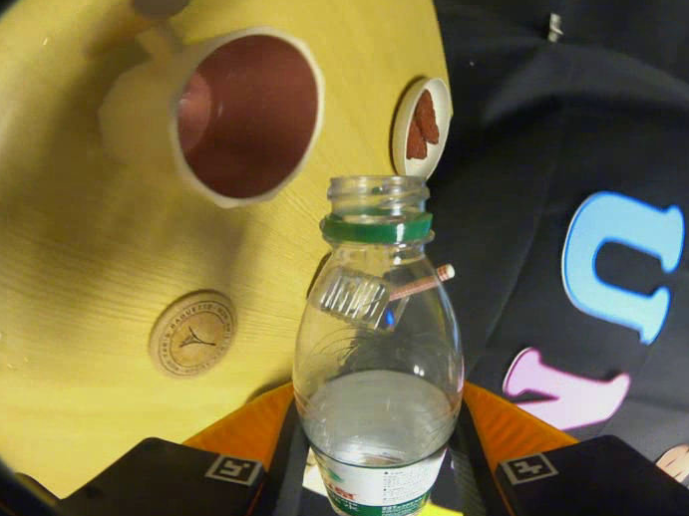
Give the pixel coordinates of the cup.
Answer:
(224, 117)

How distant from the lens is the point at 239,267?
35.5cm

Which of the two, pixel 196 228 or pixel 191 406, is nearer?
pixel 196 228

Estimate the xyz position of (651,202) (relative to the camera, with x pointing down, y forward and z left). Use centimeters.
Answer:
(-13.7, 47.1, -67.1)

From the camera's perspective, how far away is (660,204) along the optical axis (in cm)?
46.0

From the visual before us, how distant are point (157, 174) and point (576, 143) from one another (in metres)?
0.813

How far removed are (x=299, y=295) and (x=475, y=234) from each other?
0.383 m

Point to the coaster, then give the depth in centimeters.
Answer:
(192,333), 32.1 centimeters

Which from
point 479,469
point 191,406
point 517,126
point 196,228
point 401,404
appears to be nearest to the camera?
point 479,469

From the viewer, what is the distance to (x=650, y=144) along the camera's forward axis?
492 mm

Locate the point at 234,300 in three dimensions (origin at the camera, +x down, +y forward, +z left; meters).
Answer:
(0.057, 0.365, 0.129)

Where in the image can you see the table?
[35,206]

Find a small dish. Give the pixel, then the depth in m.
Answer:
[423,127], 0.555 m

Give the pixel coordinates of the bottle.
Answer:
(377, 356)

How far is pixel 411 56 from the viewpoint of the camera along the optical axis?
478 mm

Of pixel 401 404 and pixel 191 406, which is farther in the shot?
pixel 191 406

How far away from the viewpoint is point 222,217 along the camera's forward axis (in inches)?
12.23

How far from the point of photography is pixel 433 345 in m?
0.094

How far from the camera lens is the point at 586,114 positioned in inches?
23.11

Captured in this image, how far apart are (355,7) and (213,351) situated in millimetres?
530

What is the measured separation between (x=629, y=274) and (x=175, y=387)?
0.790 metres

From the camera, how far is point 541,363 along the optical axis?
0.505 m
